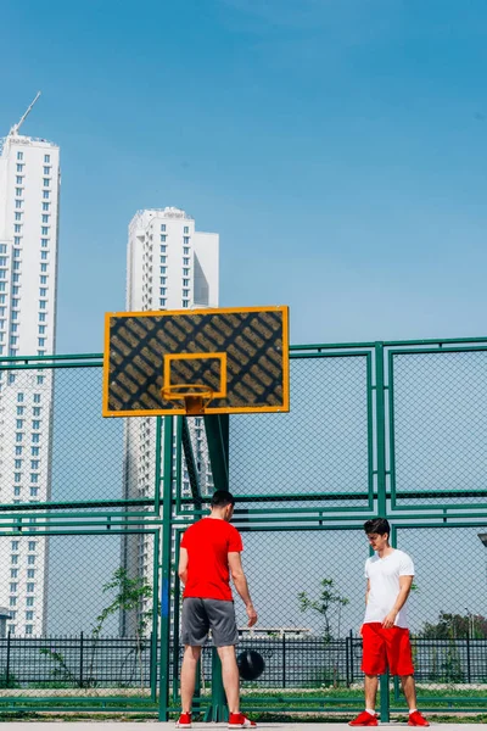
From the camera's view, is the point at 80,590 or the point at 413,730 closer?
the point at 413,730

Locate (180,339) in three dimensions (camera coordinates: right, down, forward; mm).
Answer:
(-590, -246, 10445)

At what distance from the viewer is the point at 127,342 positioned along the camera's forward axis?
416 inches

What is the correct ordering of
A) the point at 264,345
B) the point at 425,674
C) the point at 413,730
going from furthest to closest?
the point at 425,674
the point at 264,345
the point at 413,730

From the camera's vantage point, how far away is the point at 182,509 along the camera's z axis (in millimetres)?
11148

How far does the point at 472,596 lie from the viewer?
10672 mm

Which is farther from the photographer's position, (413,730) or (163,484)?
(163,484)

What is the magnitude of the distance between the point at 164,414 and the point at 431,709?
3.76 metres

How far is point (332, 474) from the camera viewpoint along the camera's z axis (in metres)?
10.9

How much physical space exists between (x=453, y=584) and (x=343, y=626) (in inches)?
48.6

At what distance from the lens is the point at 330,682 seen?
15.7 metres

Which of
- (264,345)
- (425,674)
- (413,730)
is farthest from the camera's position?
(425,674)

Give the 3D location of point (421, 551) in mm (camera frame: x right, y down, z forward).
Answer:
(1713, 1783, 10664)

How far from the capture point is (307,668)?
55.9 ft

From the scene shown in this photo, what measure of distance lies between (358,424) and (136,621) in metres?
4.83

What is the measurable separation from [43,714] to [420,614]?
3.83 meters

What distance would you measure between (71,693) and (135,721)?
464 centimetres

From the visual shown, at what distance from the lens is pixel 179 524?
1084 centimetres

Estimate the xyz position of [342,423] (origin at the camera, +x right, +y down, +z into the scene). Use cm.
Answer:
(97, 57, 1089)

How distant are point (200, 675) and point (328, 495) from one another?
2169 mm

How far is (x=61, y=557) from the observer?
11586 mm

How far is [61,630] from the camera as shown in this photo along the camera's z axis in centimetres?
1151
